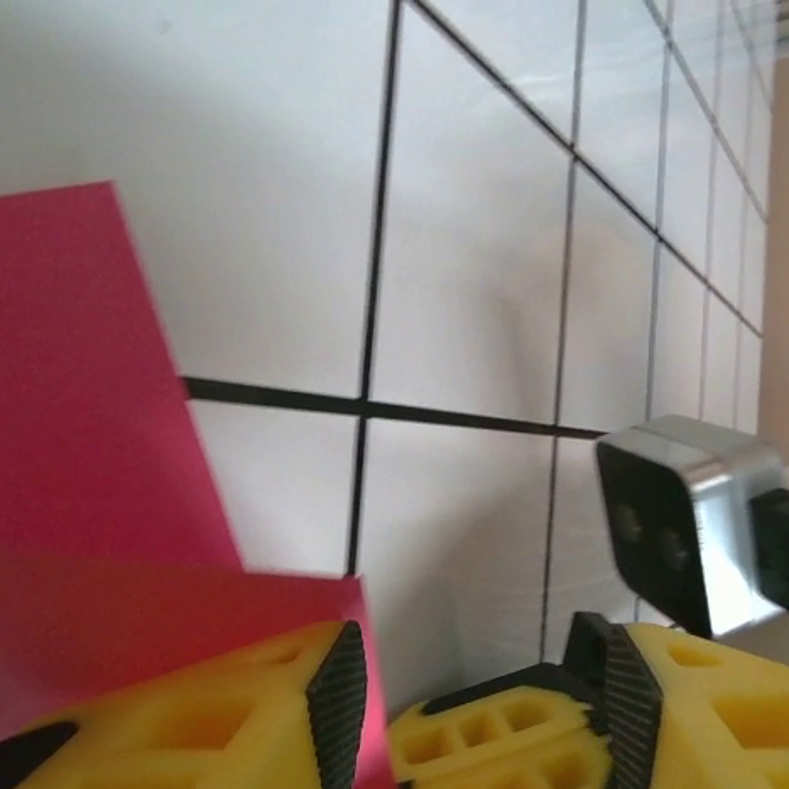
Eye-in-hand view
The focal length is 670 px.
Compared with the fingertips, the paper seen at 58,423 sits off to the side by 61 mm left.
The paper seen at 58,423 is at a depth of 94 mm.
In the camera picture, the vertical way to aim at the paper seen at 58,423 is up.
